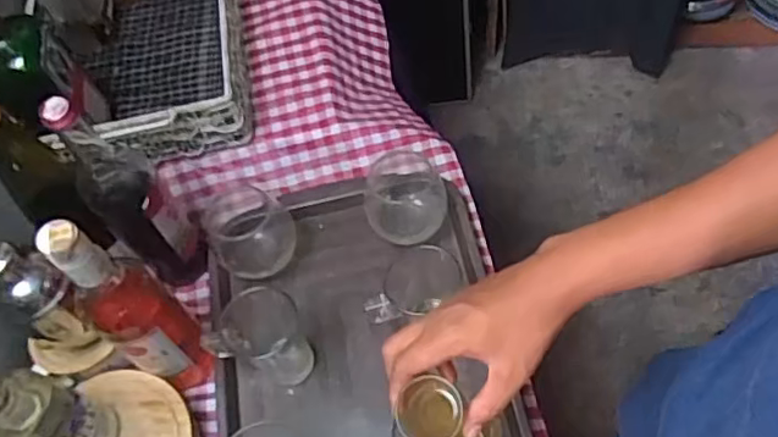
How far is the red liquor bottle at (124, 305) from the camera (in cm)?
62.7
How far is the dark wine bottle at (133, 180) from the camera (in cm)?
69.9
